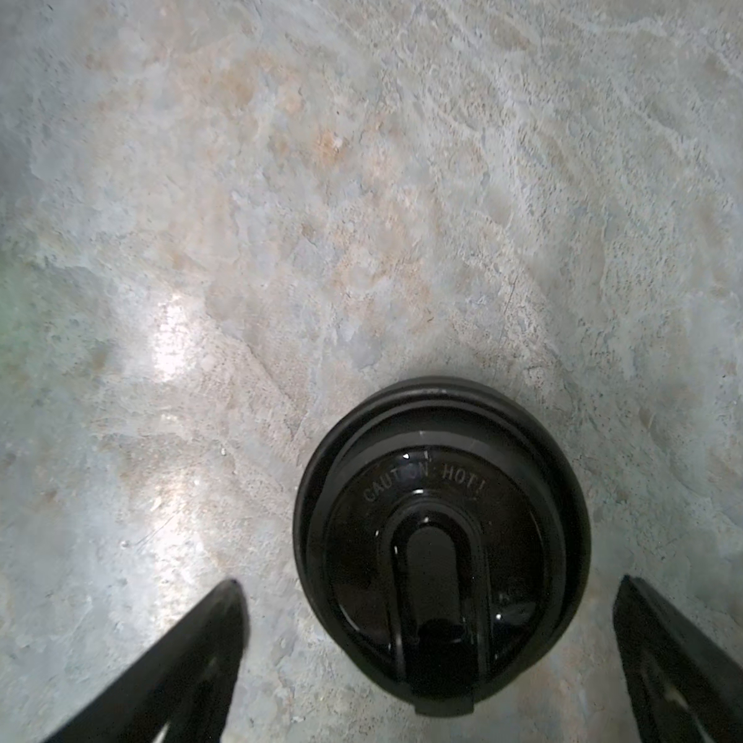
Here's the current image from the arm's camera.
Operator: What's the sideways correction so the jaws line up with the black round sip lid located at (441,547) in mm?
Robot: Right by 5 mm
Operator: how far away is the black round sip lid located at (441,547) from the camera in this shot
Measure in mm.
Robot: 117 mm
